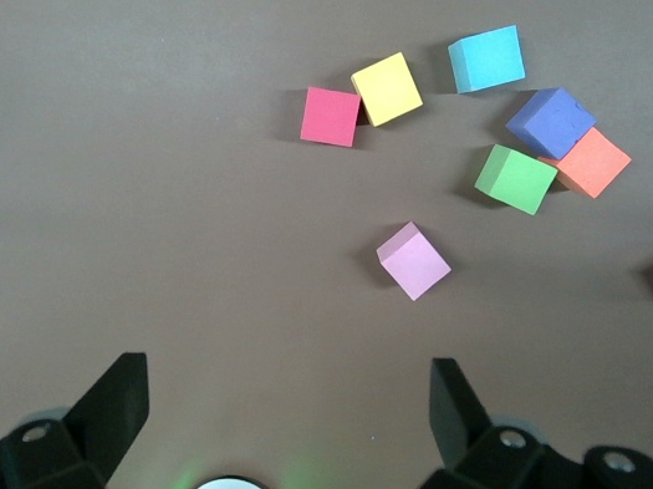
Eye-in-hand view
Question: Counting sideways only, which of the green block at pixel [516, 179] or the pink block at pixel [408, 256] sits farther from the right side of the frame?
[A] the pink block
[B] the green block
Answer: A

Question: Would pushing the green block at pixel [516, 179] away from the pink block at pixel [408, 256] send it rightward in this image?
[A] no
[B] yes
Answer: B

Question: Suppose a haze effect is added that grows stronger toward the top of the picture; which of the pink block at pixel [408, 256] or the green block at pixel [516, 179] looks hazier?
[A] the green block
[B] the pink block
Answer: A

